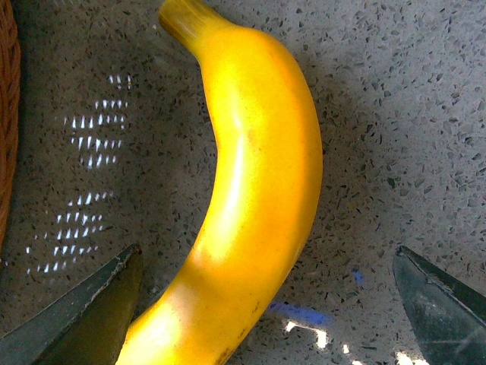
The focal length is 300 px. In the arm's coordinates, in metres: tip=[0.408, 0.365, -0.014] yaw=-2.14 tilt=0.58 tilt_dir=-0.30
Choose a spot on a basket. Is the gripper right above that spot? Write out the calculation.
Basket: at (5, 155)
Going straight down, the gripper lands at: (266, 253)
Error right in the picture ≈ -0.117 m
Error up in the picture ≈ 0.034 m
Picture right, in the arm's axes = (cos(yaw), sin(yaw)) = (cos(-2.14), sin(-2.14)) = (-0.539, -0.842)
Picture up, in the arm's axes = (-sin(yaw), cos(yaw)) = (0.842, -0.539)
Move = error right * picture right + error up * picture up = -0.117 * (-0.539, -0.842) + 0.034 * (0.842, -0.539) = (0.092, 0.080) m
Target = tip + move = (0.408, 0.365) + (0.092, 0.080) = (0.500, 0.445) m
Length of the move = sqrt(0.092^2 + 0.080^2) = 0.122 m
Lined up (within 0.02 m)? 0.122 >= 0.02, so no
